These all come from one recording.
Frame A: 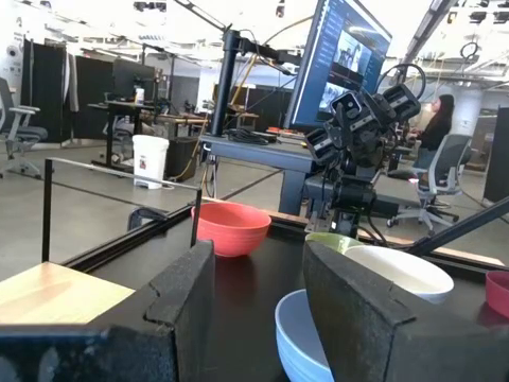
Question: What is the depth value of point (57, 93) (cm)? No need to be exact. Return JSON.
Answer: {"result_cm": 462}

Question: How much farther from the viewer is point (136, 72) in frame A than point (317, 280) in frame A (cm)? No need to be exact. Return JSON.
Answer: {"result_cm": 482}

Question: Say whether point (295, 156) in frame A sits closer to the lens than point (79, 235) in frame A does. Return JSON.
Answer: {"result": true}

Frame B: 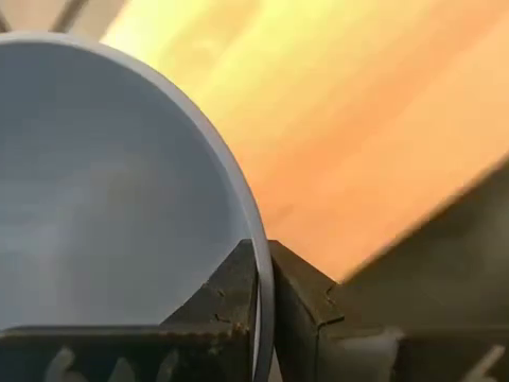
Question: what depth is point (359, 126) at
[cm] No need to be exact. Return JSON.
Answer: {"result_cm": 16}

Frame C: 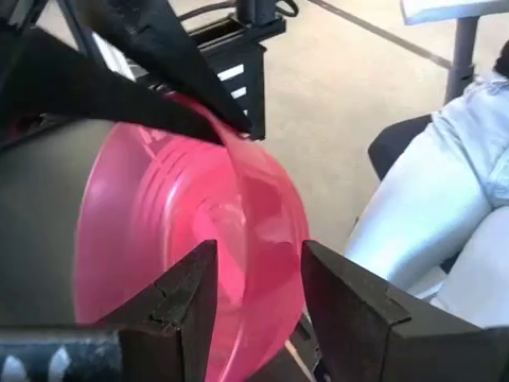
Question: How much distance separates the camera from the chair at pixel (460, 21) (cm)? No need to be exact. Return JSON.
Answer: {"result_cm": 79}

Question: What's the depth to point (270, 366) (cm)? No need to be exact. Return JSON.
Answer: {"result_cm": 23}

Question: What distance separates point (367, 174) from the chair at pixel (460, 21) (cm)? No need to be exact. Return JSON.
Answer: {"result_cm": 71}

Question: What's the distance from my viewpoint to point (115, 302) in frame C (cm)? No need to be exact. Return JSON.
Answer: {"result_cm": 16}

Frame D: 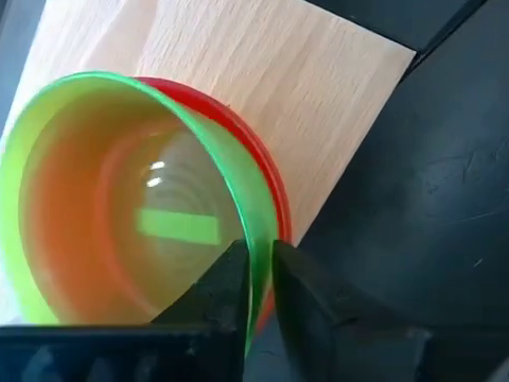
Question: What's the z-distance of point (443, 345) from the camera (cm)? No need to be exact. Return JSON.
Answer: {"result_cm": 4}

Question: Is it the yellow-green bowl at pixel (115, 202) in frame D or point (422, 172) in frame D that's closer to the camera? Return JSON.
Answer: {"result": "yellow-green bowl at pixel (115, 202) in frame D"}

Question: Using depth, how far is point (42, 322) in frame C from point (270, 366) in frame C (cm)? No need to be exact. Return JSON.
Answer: {"result_cm": 18}

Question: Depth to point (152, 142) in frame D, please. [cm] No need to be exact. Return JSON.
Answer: {"result_cm": 16}

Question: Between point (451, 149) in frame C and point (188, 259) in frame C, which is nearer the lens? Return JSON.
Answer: {"result": "point (188, 259) in frame C"}

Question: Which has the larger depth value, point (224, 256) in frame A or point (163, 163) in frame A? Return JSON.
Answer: {"result": "point (163, 163) in frame A"}

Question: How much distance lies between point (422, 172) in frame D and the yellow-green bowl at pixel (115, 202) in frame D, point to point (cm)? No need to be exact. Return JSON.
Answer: {"result_cm": 17}

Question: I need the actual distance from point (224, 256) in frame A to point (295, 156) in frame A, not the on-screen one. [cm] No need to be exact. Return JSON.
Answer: {"result_cm": 62}

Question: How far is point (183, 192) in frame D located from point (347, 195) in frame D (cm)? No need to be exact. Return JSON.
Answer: {"result_cm": 11}

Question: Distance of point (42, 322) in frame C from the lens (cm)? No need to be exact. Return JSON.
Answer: {"result_cm": 25}

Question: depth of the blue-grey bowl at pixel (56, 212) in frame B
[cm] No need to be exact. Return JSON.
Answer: {"result_cm": 13}

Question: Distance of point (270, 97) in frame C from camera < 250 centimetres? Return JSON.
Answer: {"result": true}

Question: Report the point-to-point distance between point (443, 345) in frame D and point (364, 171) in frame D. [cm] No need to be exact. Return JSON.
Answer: {"result_cm": 18}

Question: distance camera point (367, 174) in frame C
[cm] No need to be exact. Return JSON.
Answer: {"result_cm": 143}

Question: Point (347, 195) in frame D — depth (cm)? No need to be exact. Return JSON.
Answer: {"result_cm": 22}

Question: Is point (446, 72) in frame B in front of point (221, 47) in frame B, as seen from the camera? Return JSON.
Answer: {"result": true}

